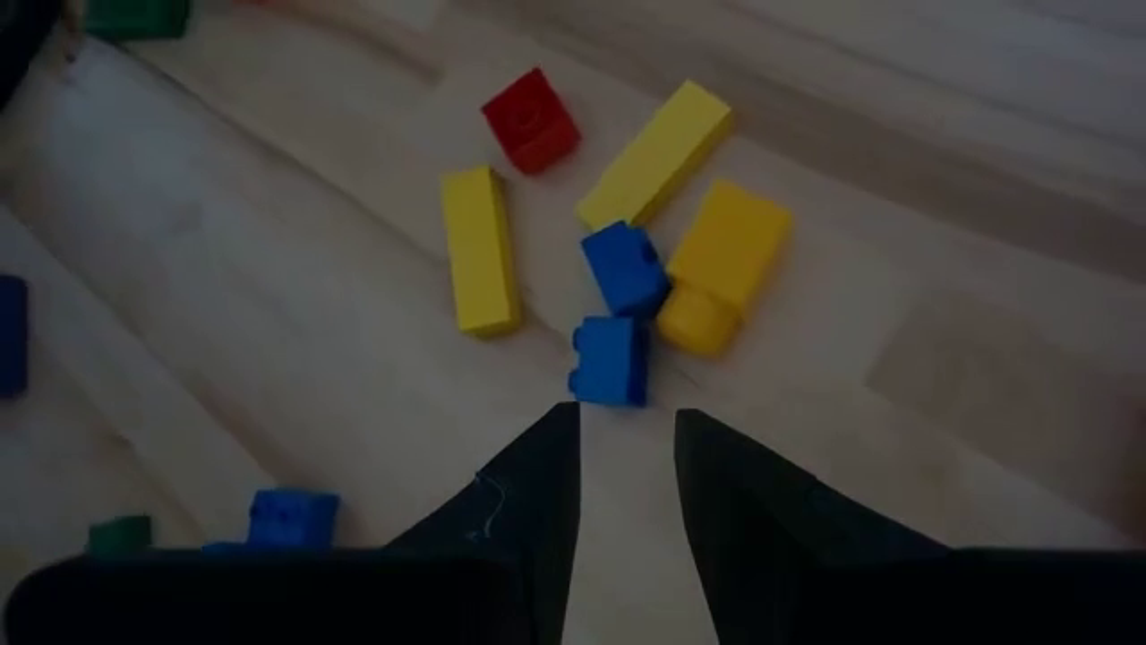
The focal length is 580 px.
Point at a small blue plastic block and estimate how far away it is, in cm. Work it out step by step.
Pixel: (618, 249)
Edges: (608, 225), (649, 317)
Apparent size = √((649 − 608)² + (317 − 225)²) = 101 px
Actual size ≈ 3.8 cm
Depth = focal length × actual size ÷ apparent size = 580 × 3.8 ÷ 101 = 21.8 cm
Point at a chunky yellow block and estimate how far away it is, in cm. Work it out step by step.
Pixel: (690, 124)
Edges: (632, 143), (679, 184)
Apparent size = √((679 − 632)² + (184 − 143)²) = 62 px
Actual size ≈ 2.6 cm
Depth = focal length × actual size ÷ apparent size = 580 × 2.6 ÷ 62 = 24.3 cm
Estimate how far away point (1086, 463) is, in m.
0.19
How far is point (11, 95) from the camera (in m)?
0.42
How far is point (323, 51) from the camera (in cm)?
32.8
